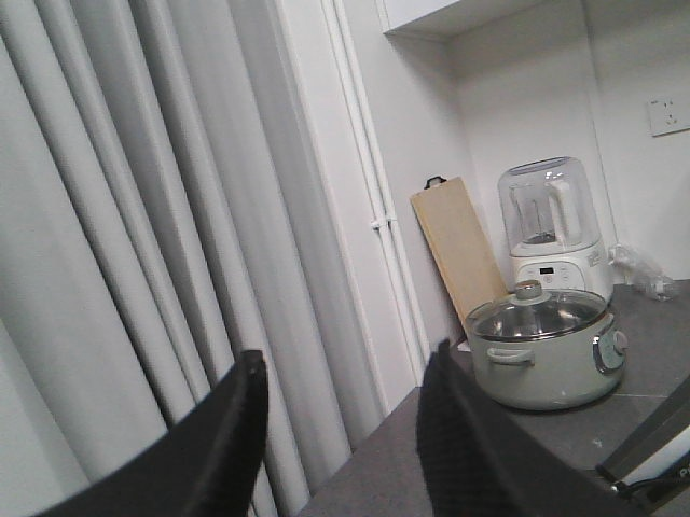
the wooden board at <459, 247> depth value = 125.3 cm.
farther of the pot at <546, 361> and the blender at <550, 227> = The blender.
the spot at pixel <215, 443> camera distance = 7.6 cm.
foreground pick, the spot at pixel <540, 306> vs the spot at pixel <439, 275> = The spot at pixel <540, 306>.
